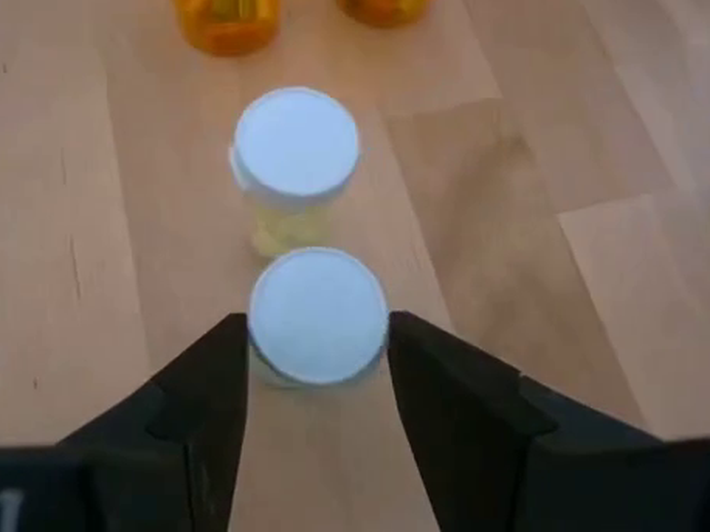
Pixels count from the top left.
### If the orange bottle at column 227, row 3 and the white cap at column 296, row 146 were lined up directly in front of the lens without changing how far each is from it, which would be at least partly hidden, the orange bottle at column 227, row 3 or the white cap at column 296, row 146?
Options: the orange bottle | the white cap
the orange bottle

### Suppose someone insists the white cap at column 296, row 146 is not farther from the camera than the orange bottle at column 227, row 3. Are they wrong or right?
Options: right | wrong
right

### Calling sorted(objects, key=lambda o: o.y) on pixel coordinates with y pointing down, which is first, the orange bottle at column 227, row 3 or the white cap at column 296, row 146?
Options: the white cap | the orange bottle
the orange bottle

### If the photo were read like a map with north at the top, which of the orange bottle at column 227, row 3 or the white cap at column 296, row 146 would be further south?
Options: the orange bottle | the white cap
the white cap

